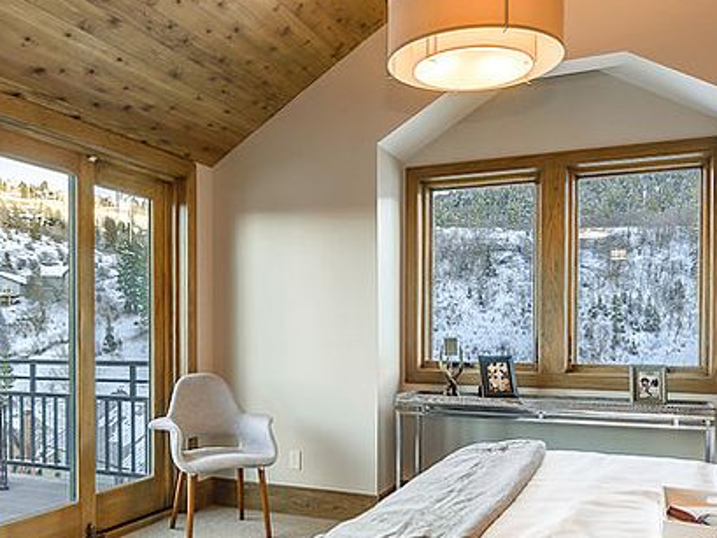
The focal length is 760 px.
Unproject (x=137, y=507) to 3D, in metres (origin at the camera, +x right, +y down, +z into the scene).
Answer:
(-1.31, 1.42, 4.33)

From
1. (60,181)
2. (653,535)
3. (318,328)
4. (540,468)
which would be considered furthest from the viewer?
(318,328)

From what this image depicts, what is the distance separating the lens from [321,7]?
413 cm

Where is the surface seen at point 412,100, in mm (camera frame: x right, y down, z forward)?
(300, -946, 4492)

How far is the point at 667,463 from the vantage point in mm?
2853

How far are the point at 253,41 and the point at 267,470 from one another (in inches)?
100

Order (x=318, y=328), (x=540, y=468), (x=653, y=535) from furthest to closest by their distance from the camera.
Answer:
(x=318, y=328) → (x=540, y=468) → (x=653, y=535)

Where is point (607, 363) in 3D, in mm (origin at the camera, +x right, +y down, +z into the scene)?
(1469, 579, 4559)

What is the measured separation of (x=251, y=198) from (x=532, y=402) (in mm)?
2145

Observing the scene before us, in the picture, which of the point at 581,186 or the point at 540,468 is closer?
the point at 540,468

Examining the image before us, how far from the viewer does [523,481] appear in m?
2.44

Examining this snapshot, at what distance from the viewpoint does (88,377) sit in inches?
157

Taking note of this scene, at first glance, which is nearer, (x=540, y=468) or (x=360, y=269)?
(x=540, y=468)

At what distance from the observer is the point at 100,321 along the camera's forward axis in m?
4.14

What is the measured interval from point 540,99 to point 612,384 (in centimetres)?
176

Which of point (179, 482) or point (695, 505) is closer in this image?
point (695, 505)

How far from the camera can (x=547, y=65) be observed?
259 centimetres

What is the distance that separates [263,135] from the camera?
4.91 m

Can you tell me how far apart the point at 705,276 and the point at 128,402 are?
3.38 m

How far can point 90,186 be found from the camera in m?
4.09

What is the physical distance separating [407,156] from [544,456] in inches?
102

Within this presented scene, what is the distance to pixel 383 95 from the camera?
458cm

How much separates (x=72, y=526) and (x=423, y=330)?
2416mm
